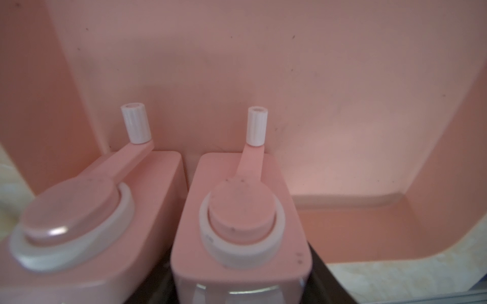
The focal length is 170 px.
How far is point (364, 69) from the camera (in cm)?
10.3
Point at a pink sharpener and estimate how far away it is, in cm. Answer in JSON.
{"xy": [90, 238], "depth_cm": 5.6}
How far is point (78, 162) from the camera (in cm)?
10.0
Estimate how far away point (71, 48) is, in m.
0.090
